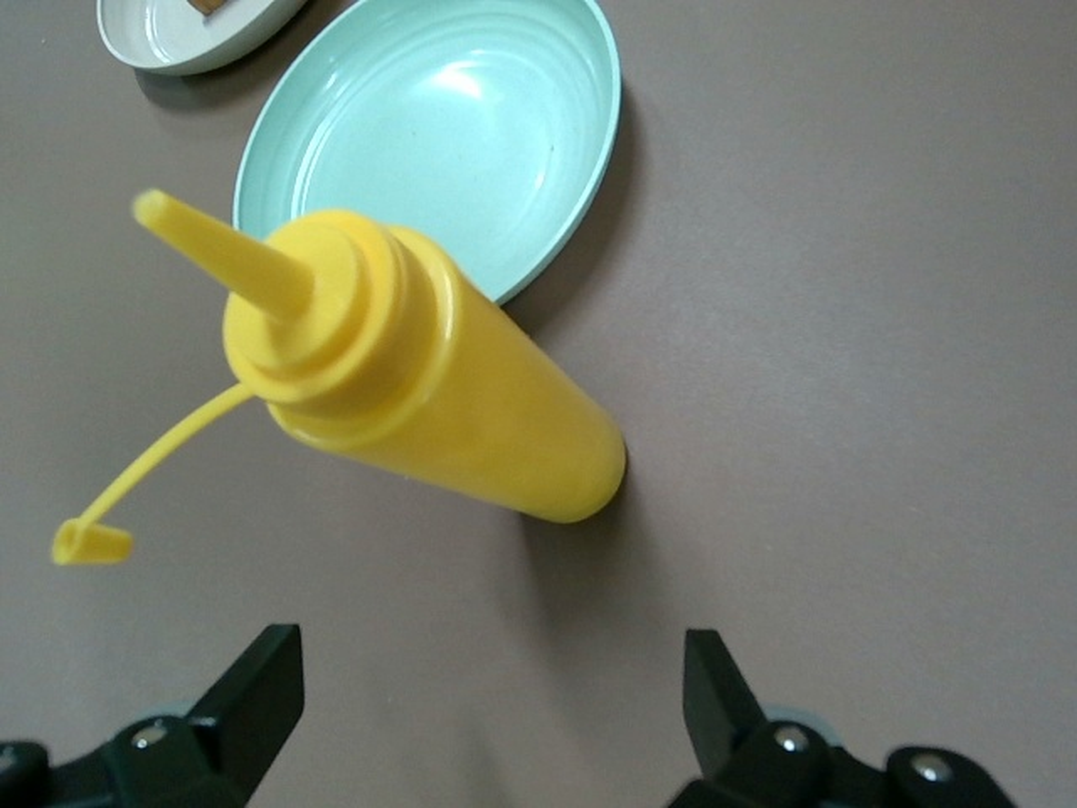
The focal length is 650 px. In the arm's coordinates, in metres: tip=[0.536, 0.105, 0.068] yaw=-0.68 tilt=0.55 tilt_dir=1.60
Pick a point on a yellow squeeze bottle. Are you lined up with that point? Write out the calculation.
Yellow squeeze bottle: at (379, 357)
Going straight down, the gripper lands at: (588, 630)
Gap right in the image ≈ 0.010 m (measured in the arm's xy plane; from this camera angle, the point appears left of the landing spot)
Gap up in the image ≈ 0.049 m
Image right, in the arm's axes = (cos(yaw), sin(yaw)) = (cos(-0.68), sin(-0.68)) = (0.778, -0.629)
Image up, in the arm's axes = (-sin(yaw), cos(yaw)) = (0.629, 0.778)
Move = gap right × image right + gap up × image up = 0.010 × (0.778, -0.629) + 0.049 × (0.629, 0.778) = (0.039, 0.032) m
New position = tip + move = (0.536, 0.105) + (0.039, 0.032) = (0.575, 0.137) m
Distance to move = √(0.039² + 0.032²) = 0.050 m
Lined up (within 0.02 m)? 0.050 ≥ 0.02, so no
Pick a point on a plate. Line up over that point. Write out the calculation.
Plate: at (450, 118)
Going straight down, the gripper lands at: (588, 630)
Gap right in the image ≈ -0.060 m
Gap up in the image ≈ 0.233 m
Image right, in the arm's axes = (cos(yaw), sin(yaw)) = (cos(-0.68), sin(-0.68)) = (0.778, -0.629)
Image up, in the arm's axes = (-sin(yaw), cos(yaw)) = (0.629, 0.778)
Move = gap right × image right + gap up × image up = -0.060 × (0.778, -0.629) + 0.233 × (0.629, 0.778) = (0.100, 0.219) m
New position = tip + move = (0.536, 0.105) + (0.100, 0.219) = (0.636, 0.324) m
Distance to move = √(0.100² + 0.219²) = 0.241 m
Lined up to begin with (within 0.02 m)? 0.241 ≥ 0.02, so no
